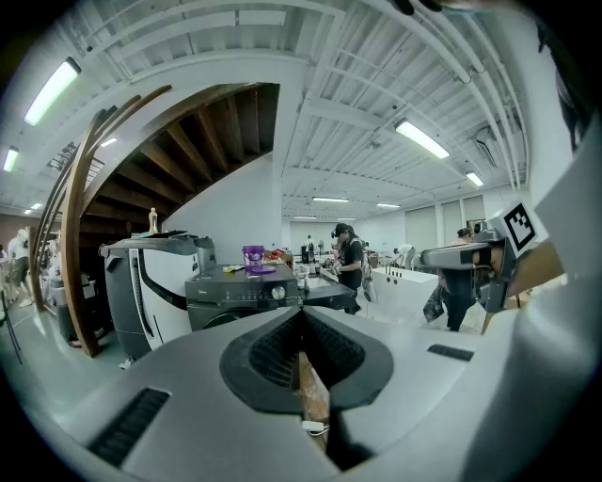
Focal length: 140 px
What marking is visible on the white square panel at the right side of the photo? It bears a black square marker with a blocky white pattern inside.
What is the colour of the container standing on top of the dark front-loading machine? Purple
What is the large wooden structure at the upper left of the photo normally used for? Climbing between floors
Would you say the purple cup at column 254, row 256 lies more than 2.2 metres from where the camera is? No.
